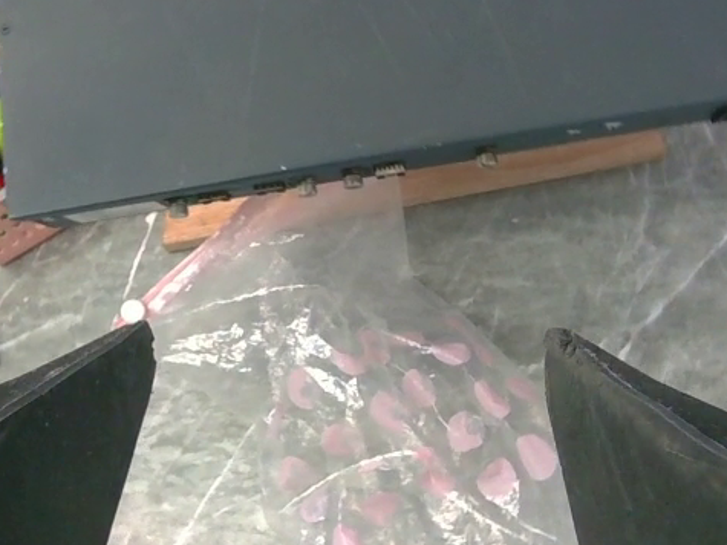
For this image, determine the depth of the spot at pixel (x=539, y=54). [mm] 308 millimeters.
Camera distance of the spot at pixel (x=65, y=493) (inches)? 4.2 inches.
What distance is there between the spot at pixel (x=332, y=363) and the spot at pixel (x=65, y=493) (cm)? 41.4 centimeters.
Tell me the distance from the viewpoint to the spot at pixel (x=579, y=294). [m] 0.507 meters.
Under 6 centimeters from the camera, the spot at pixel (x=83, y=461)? No.
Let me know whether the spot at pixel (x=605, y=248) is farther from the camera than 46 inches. No.
